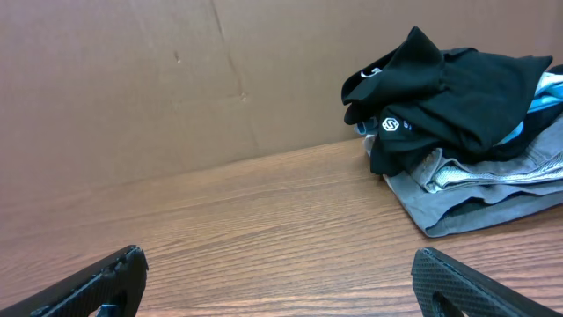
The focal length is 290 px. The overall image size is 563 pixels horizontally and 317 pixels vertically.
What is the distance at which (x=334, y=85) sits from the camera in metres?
0.586

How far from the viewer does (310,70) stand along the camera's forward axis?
57.3 centimetres

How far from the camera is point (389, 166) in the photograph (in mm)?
412

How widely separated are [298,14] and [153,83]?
32.1 cm

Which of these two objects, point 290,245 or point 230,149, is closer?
point 290,245

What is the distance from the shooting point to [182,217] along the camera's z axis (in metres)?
0.503

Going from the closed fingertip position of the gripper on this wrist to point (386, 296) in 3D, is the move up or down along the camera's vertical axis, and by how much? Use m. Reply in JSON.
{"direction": "down", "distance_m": 0.102}

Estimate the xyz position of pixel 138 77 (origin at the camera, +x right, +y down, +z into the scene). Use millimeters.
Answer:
(-286, -163, 578)

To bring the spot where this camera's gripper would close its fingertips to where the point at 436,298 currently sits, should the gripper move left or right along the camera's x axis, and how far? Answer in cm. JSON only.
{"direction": "right", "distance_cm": 4.6}

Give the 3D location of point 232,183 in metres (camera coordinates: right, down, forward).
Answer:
(-0.093, 0.053, 0.575)

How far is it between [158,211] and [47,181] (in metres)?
0.395

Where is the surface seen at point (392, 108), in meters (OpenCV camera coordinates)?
(0.142, -0.061, 0.356)

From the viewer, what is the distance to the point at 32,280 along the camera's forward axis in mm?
438

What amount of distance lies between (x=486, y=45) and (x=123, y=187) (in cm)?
84.3

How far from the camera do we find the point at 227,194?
0.539 m

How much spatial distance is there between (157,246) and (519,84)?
0.536 metres

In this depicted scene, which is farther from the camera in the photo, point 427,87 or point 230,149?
point 230,149

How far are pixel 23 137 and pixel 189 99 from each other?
413 mm

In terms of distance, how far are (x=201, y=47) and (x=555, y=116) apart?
55.4cm

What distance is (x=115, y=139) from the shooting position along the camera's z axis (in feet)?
2.128

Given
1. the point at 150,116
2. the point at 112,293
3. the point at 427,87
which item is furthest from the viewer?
the point at 150,116

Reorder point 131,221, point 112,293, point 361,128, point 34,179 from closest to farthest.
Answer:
point 112,293
point 361,128
point 131,221
point 34,179

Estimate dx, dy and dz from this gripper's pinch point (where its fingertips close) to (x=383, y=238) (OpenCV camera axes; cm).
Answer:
(12.9, 6.4, 25.3)

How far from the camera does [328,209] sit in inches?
16.81

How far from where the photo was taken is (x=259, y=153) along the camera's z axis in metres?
0.660

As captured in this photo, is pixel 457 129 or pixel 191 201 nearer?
pixel 457 129

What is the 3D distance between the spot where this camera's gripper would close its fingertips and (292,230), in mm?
315
